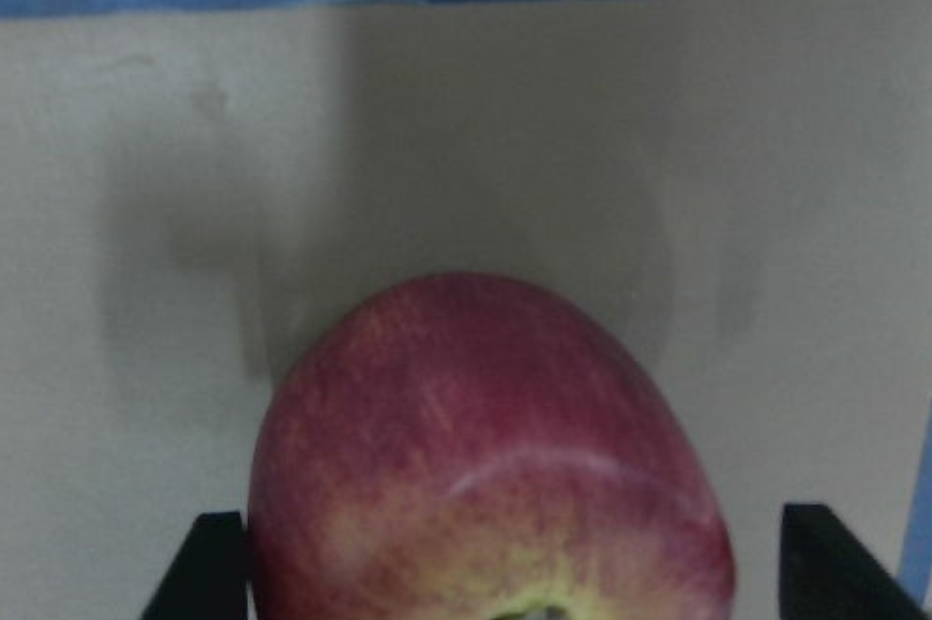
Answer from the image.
Q: in the tool frame, how should the end effector translate to align with the red apple, in centimetres?
0.7 centimetres to the left, then 2.4 centimetres up

How far away from the viewer does the red apple sit, in centimetres?
12.0 centimetres

